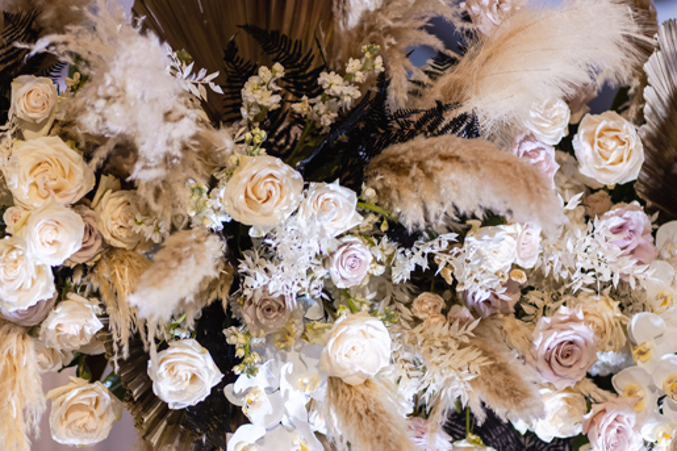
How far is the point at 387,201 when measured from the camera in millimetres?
1088

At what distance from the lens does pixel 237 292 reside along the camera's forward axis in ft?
3.61

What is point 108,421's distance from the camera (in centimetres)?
113

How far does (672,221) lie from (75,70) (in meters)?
0.73

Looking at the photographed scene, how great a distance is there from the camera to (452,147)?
1023 mm

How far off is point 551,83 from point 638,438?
18.2 inches

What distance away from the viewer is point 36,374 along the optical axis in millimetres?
1066

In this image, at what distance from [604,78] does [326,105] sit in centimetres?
32

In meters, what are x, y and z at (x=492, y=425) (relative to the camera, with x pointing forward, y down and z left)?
(1.25, 0.25, -0.19)

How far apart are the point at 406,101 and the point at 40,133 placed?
15.5 inches

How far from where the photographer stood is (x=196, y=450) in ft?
3.72

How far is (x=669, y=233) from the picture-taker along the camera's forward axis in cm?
124

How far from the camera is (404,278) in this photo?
3.71 feet

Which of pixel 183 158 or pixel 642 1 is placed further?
pixel 642 1

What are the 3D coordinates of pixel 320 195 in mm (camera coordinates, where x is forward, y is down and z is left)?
(1049, -30, 18)

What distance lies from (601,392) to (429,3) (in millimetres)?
513

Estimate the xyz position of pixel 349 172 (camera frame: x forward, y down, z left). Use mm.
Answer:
(1112, -56, -12)

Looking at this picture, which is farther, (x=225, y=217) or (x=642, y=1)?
(x=642, y=1)

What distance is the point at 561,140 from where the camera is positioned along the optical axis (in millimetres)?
1241

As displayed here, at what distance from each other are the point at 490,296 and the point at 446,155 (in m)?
0.20
